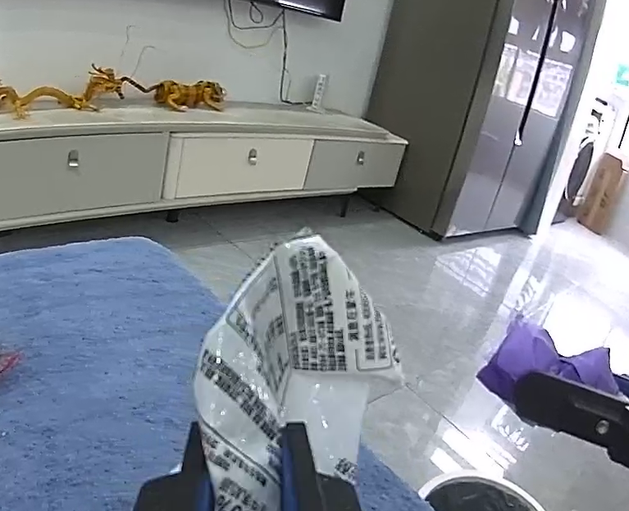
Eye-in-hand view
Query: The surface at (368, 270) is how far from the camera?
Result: I'd estimate 1.81 m.
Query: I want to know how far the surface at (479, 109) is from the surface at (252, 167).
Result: approx 1.00 m
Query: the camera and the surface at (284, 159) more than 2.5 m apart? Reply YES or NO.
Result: NO
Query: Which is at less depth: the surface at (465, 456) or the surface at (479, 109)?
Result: The surface at (465, 456).
